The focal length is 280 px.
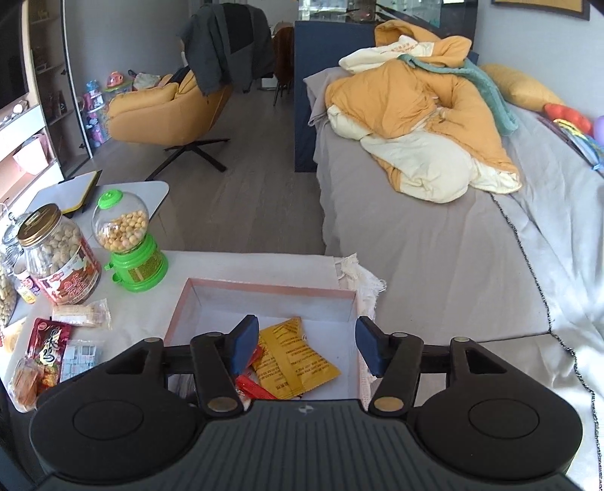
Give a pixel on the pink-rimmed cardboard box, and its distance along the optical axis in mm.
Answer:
[264, 289], 302 mm

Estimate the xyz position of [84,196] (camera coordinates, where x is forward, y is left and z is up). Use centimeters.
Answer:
(70.6, 73.6, 19.2)

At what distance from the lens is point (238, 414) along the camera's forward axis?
0.174 ft

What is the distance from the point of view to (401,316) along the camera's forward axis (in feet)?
1.48

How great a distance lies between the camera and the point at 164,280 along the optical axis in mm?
383

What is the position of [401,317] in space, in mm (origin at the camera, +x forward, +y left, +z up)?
(449, -162, -108)

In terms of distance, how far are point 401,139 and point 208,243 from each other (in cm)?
91.1

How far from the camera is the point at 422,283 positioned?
0.49 metres

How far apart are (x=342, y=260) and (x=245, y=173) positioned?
4.542ft

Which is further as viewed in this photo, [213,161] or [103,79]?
[103,79]

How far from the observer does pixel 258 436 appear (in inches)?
1.81

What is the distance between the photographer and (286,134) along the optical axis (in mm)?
2065

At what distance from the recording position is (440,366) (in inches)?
3.17

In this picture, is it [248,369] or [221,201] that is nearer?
[248,369]

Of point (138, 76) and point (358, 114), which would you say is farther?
point (138, 76)

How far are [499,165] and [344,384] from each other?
0.76 metres

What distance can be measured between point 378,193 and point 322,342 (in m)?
0.48

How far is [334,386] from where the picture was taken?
284mm
